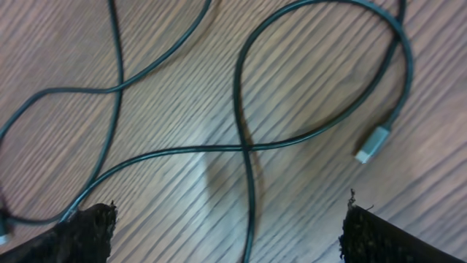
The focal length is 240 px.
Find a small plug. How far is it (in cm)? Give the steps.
Location: (373, 143)
Endpoints: (360, 161), (385, 127)
Size in the image = sqrt((385 - 360)**2 + (161 - 127)**2) = 42 px
Physical size ~ 2.9 cm
Depth = focal length * physical size / size in the image = 240 * 2.9 / 42 = 16.6 cm
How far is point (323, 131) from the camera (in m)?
0.17
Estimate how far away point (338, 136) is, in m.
0.17
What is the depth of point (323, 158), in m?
0.18
